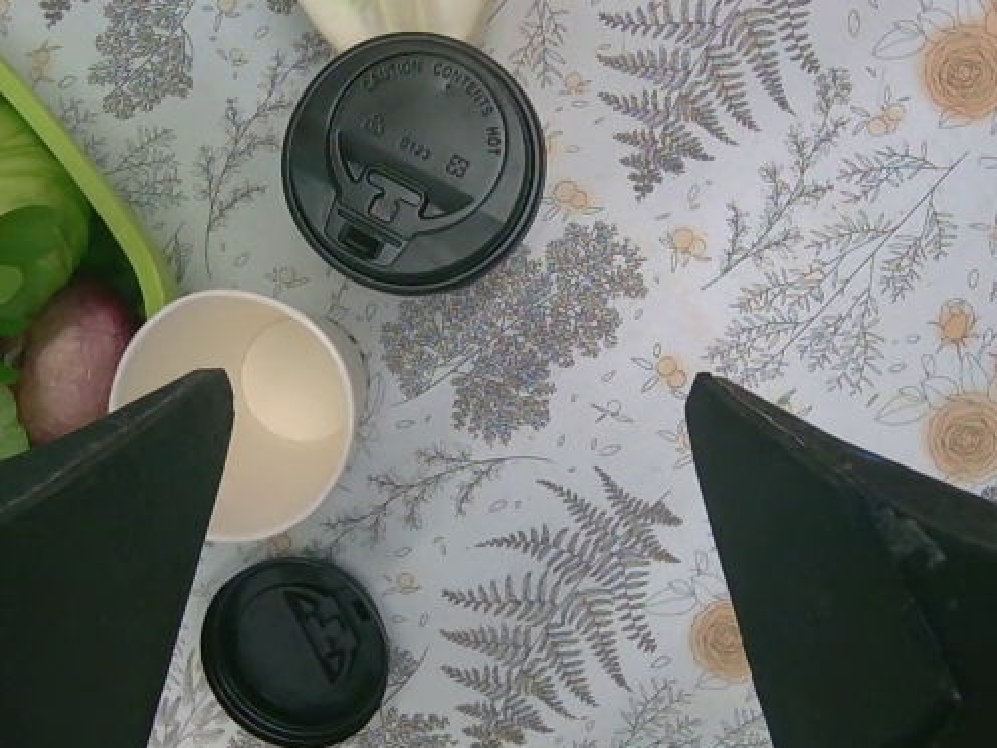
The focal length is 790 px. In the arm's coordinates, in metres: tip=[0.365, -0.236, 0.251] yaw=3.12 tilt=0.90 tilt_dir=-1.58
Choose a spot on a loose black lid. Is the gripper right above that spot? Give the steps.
Loose black lid: at (292, 652)
Spot straight below the gripper: (475, 346)
Gap right in the picture ≈ -0.088 m
Gap up in the picture ≈ -0.149 m
Picture right, in the arm's axes = (cos(yaw), sin(yaw)) = (cos(3.12), sin(3.12)) = (-1.000, 0.022)
Picture up, in the arm's axes = (-sin(yaw), cos(yaw)) = (-0.022, -1.000)
Move = gap right × picture right + gap up × picture up = -0.088 × (-1.000, 0.022) + (-0.149) × (-0.022, -1.000) = (0.091, 0.147) m
Target = tip + move = (0.365, -0.236) + (0.091, 0.147) = (0.456, -0.089) m
Length of the move = √(0.091² + 0.147²) = 0.173 m
Lined up (within 0.02 m)? 0.173 ≥ 0.02, so no
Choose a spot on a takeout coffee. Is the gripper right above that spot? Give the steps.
Takeout coffee: at (415, 163)
Spot straight below the gripper: (475, 346)
Gap right in the picture ≈ -0.018 m
Gap up in the picture ≈ 0.065 m
Picture right, in the arm's axes = (cos(yaw), sin(yaw)) = (cos(3.12), sin(3.12)) = (-1.000, 0.022)
Picture up, in the arm's axes = (-sin(yaw), cos(yaw)) = (-0.022, -1.000)
Move = gap right × picture right + gap up × picture up = -0.018 × (-1.000, 0.022) + 0.065 × (-0.022, -1.000) = (0.017, -0.065) m
Target = tip + move = (0.365, -0.236) + (0.017, -0.065) = (0.382, -0.301) m
Length of the move = √(0.017² + (-0.065)²) = 0.067 m
Lined up (within 0.02 m)? 0.067 ≥ 0.02, so no
